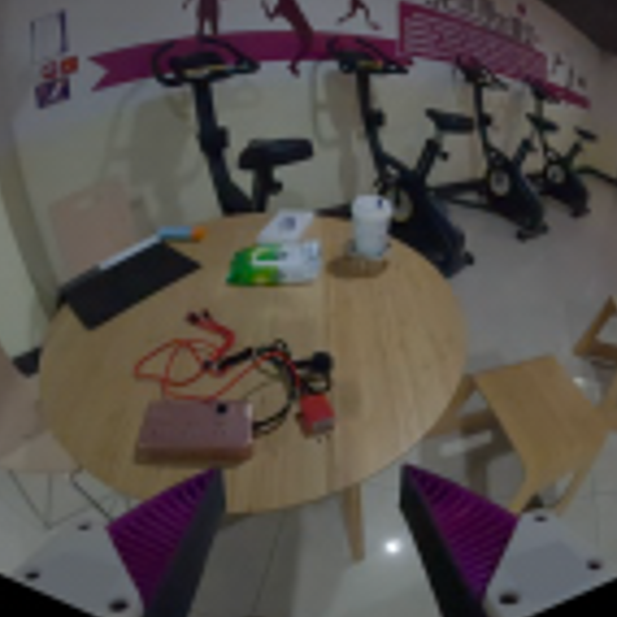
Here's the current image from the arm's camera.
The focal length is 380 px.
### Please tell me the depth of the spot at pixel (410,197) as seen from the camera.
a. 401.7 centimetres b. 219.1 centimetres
b. 219.1 centimetres

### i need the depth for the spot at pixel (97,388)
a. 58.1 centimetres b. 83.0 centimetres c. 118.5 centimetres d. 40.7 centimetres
a. 58.1 centimetres

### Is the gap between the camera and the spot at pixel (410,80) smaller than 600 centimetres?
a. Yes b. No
a. Yes

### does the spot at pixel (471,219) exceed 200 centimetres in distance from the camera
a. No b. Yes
b. Yes

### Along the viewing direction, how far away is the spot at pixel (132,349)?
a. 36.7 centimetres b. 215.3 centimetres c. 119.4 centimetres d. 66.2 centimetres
d. 66.2 centimetres

